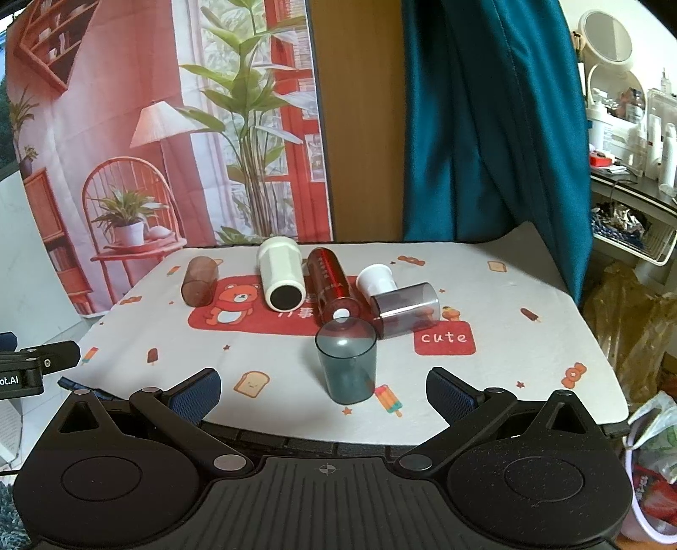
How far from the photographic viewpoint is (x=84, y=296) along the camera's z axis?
1.099 meters

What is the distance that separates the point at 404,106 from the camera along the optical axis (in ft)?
1.898

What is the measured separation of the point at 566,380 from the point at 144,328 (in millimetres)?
727

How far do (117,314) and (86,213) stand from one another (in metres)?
0.637

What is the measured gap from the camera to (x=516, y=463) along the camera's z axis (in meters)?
0.050

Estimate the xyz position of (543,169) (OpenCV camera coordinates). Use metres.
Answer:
(0.361, -0.211, 0.404)

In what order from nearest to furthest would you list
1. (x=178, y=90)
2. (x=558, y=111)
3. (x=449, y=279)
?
(x=558, y=111) → (x=449, y=279) → (x=178, y=90)

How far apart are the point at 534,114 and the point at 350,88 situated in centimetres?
46.4

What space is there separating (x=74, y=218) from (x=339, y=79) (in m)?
1.065

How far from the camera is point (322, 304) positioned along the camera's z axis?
19.34 inches

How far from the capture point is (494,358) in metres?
0.402

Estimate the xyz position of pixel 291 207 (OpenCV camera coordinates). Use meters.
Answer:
(-0.108, -0.269, 0.940)

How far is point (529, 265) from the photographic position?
0.572 meters

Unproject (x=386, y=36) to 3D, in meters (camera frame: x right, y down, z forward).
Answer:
(0.129, -0.563, 0.505)

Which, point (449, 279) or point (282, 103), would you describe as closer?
point (449, 279)

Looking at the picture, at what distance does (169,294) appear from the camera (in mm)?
639

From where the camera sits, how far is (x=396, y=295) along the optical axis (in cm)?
45.2

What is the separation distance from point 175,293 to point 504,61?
77.3cm

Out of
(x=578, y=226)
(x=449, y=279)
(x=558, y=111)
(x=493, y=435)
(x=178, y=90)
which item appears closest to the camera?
(x=493, y=435)

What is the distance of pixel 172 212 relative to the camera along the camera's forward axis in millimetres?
938

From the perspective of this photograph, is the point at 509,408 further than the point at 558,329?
No

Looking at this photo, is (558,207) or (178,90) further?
(178,90)

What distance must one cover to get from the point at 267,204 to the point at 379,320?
64.0 cm
